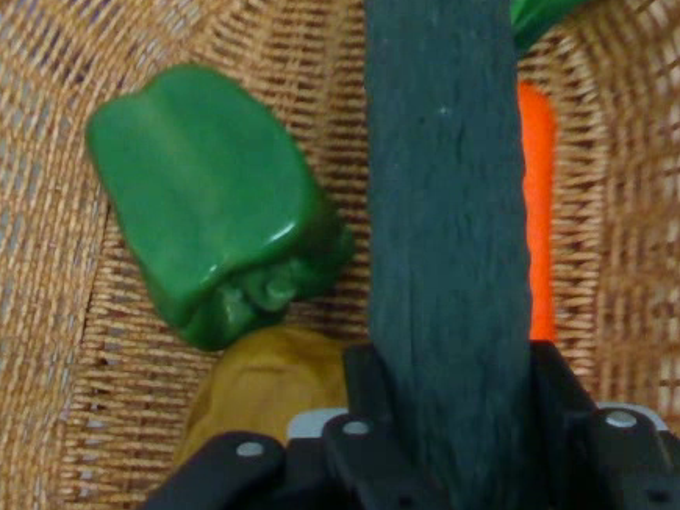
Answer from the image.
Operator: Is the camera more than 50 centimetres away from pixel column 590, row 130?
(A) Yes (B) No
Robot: B
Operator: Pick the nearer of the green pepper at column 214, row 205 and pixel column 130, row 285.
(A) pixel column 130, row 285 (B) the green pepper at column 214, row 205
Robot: B
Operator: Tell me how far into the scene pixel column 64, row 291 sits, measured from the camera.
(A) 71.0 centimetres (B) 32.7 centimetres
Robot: B
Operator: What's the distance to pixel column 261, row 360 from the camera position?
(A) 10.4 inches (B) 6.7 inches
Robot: A
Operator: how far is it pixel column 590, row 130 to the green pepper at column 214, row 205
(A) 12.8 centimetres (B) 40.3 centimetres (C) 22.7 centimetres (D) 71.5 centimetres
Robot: A
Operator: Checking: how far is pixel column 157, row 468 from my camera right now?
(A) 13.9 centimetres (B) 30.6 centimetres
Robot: B
